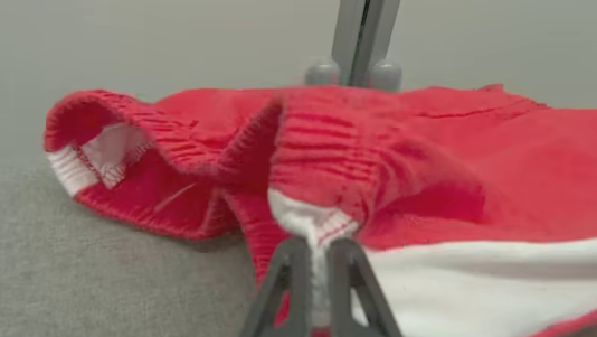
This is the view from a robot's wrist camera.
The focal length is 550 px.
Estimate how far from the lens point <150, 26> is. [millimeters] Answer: Around 538 mm.
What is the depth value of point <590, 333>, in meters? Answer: It's about 0.191 m away.
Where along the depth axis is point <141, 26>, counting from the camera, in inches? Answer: Its depth is about 21.1 in.
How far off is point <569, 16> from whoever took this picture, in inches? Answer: About 26.2 in.
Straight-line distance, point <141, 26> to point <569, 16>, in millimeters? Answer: My estimate is 496 mm.
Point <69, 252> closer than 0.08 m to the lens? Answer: no
